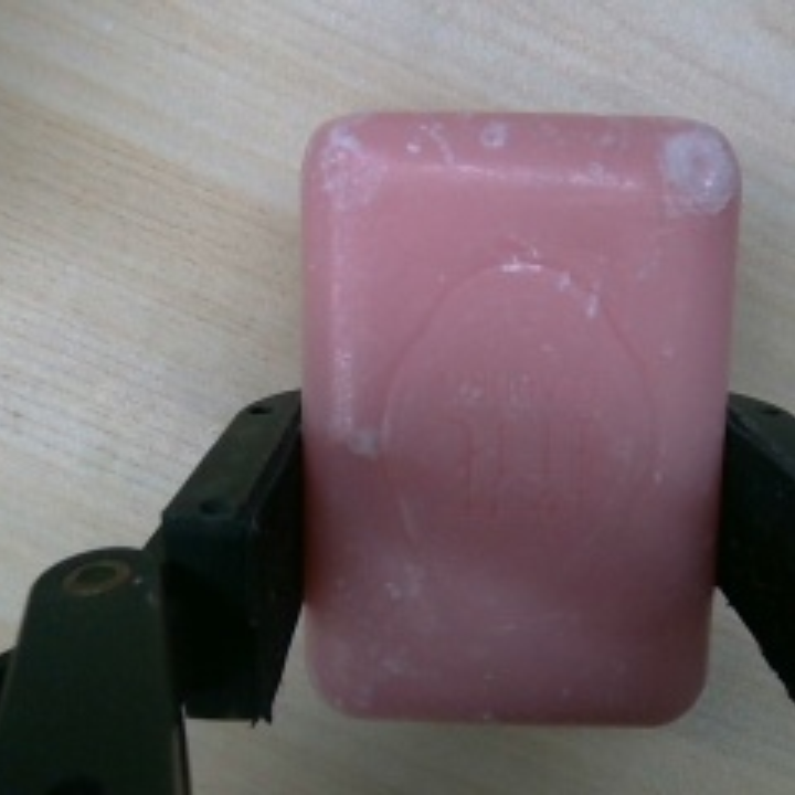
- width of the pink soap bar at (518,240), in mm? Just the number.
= 45
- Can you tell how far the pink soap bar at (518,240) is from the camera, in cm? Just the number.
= 7.2
